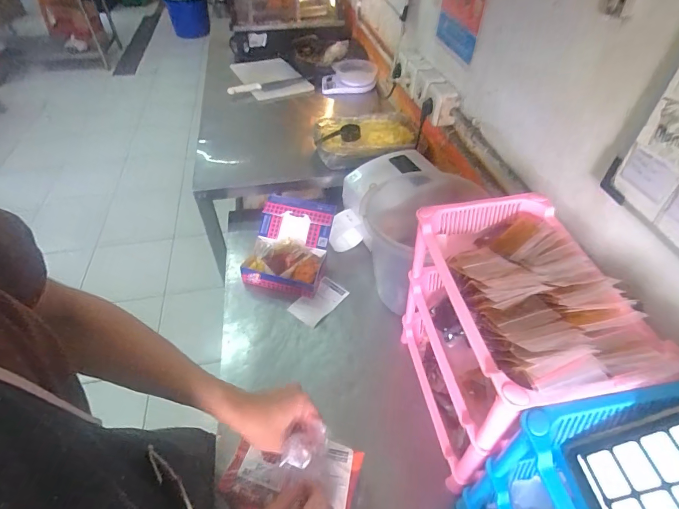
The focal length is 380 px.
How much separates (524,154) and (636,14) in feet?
0.86

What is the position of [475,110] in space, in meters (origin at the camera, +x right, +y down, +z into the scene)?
(0.305, -0.323, 0.860)

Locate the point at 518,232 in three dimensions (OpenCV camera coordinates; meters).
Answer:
(0.263, -0.032, 0.563)

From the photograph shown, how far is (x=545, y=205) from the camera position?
22.63 inches

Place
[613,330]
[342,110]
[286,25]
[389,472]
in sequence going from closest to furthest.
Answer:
[613,330]
[389,472]
[342,110]
[286,25]

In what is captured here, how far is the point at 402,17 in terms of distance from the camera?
128.0 centimetres

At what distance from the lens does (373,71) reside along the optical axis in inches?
62.36

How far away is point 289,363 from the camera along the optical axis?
2.589ft

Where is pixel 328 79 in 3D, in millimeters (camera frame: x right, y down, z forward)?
(-45, -735, 1609)

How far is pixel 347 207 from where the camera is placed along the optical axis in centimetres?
102.1

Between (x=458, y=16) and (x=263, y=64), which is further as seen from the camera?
(x=263, y=64)

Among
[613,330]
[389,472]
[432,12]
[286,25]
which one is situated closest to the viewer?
[613,330]

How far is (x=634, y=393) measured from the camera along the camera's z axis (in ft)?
1.22

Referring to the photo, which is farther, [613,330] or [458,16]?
[458,16]

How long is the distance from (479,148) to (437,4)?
0.48 meters

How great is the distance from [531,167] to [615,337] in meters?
0.38

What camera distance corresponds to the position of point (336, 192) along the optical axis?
1.09 meters

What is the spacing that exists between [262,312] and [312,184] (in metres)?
0.42

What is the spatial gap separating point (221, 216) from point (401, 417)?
2.369ft

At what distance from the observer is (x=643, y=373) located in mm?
379

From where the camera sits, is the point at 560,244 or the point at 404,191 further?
the point at 404,191

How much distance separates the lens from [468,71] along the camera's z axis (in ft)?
2.89

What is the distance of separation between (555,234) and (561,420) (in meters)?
0.27
